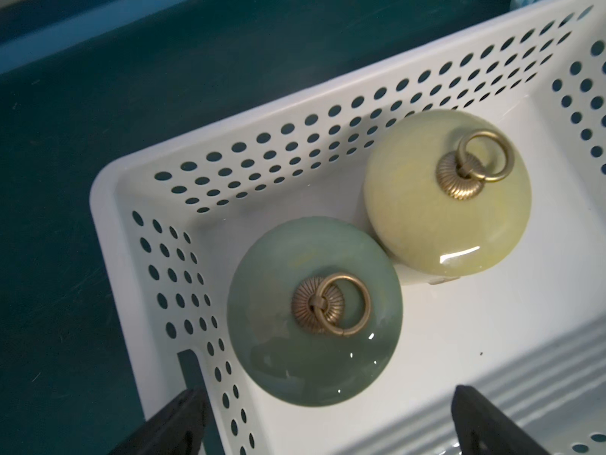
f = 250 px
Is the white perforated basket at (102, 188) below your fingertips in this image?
no

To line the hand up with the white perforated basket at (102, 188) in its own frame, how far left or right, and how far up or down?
left: 110 millimetres / up: 56 millimetres

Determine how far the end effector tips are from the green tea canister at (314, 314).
~27 millimetres

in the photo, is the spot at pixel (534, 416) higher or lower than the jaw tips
lower

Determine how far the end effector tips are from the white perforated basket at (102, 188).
~137 millimetres

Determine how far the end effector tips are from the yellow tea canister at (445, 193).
~89 millimetres

